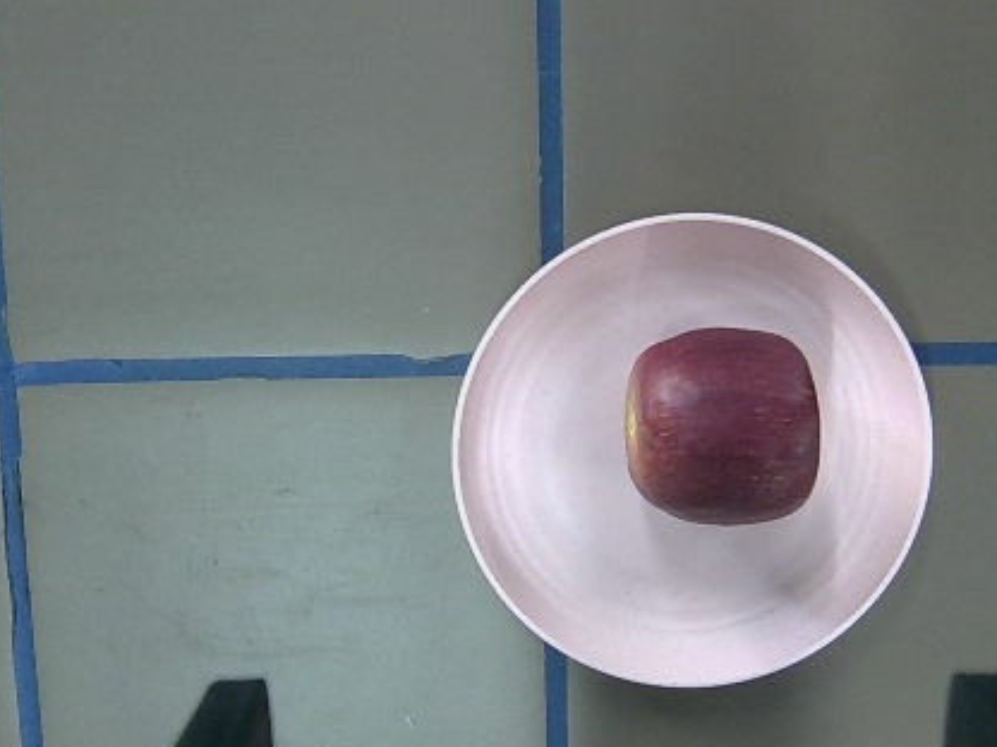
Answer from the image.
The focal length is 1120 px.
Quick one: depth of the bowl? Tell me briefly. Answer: Maybe 0.492 m.
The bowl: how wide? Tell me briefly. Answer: My estimate is 0.197 m.
